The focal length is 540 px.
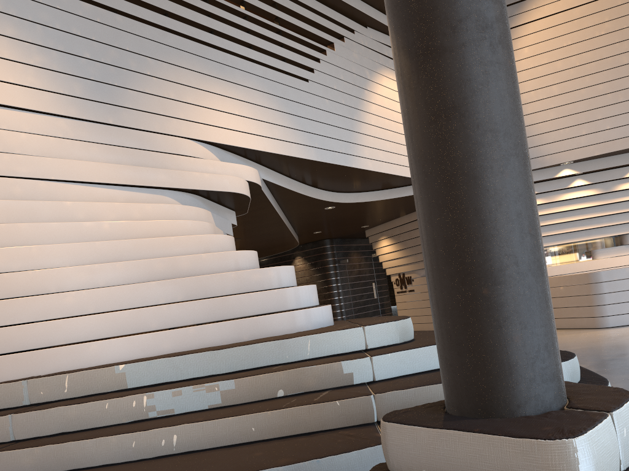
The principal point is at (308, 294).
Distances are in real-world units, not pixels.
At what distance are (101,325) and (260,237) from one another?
7420 millimetres

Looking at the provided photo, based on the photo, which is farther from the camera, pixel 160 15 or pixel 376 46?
pixel 376 46

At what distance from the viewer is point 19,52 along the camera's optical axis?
4104 millimetres

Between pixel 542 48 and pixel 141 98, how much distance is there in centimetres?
682

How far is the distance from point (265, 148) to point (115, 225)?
2.45 metres

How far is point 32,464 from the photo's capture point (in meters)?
3.05

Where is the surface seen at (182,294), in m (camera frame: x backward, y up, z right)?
(-3.96, 0.00, -0.92)

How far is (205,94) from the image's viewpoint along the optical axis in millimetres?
5550

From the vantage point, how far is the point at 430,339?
3.83 m

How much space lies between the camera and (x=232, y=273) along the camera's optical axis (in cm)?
410

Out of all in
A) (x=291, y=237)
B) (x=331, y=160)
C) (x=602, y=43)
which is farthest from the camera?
(x=291, y=237)

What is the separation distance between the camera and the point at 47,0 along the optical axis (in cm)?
433

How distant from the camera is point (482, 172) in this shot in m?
1.60

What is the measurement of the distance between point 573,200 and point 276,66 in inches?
224

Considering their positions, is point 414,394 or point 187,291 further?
point 187,291

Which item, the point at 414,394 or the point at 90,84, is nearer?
the point at 414,394

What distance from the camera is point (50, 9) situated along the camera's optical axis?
14.2ft

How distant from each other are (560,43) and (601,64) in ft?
2.35

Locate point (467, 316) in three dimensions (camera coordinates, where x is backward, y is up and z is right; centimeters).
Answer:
(-164, -7, 48)

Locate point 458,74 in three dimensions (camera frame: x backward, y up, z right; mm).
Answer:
(-1607, 652, 446)

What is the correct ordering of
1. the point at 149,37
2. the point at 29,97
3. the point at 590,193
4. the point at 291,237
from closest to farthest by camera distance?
the point at 29,97 < the point at 149,37 < the point at 590,193 < the point at 291,237

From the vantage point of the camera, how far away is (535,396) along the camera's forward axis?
1.60m

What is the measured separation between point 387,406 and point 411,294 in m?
10.2
